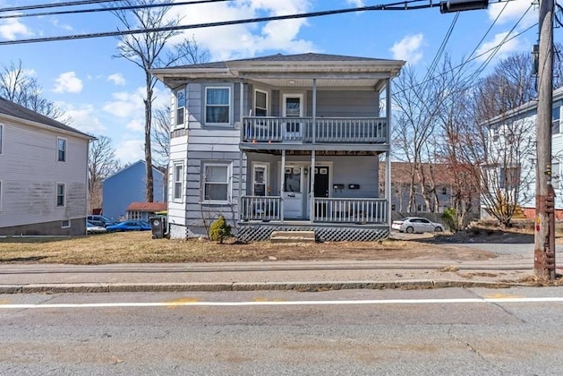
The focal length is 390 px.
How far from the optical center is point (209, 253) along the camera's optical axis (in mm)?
10967

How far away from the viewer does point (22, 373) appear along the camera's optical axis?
12.5 feet

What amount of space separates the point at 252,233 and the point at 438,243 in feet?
21.7

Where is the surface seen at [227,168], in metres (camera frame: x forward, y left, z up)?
(15.16, 2.07, 0.75)

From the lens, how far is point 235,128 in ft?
49.4

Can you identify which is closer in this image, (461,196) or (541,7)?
(541,7)

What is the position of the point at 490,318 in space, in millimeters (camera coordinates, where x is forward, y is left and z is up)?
(5167, -2755, -1712)

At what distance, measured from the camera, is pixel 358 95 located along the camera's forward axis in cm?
1607

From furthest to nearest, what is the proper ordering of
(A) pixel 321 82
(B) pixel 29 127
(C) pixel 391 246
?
(B) pixel 29 127
(A) pixel 321 82
(C) pixel 391 246

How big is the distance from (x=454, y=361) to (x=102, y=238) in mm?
17380

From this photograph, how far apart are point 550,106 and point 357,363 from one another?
6156mm

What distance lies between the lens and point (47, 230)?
2517cm

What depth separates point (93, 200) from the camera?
6565cm

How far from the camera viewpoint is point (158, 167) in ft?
163

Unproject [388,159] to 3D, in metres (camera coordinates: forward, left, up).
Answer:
(14.31, -3.88, 1.03)

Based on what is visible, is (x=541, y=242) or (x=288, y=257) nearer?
(x=541, y=242)

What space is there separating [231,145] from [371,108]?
19.3 ft

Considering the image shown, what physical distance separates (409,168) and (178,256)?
35.7 meters

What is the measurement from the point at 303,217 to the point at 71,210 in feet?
65.2

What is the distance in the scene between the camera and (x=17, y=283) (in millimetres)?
7468

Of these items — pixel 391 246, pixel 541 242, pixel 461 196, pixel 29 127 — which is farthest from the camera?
pixel 461 196

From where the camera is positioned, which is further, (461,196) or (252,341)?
(461,196)

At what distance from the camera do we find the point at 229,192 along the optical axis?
49.5 ft
